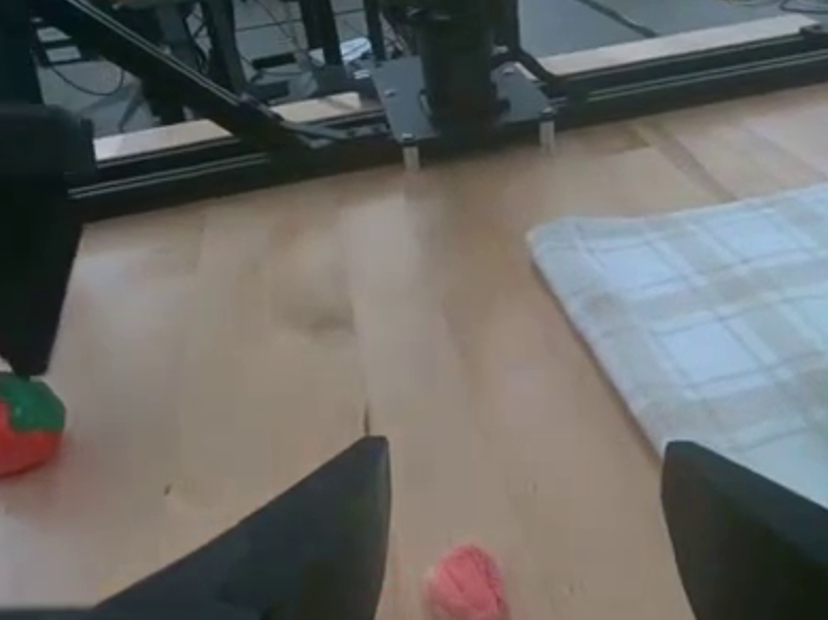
forward gap from the gripper tips along the gripper's axis to the red strawberry near (x=7, y=406) (metres): 0.173
sideways alignment to the red strawberry near (x=7, y=406) (metres): left by 0.211
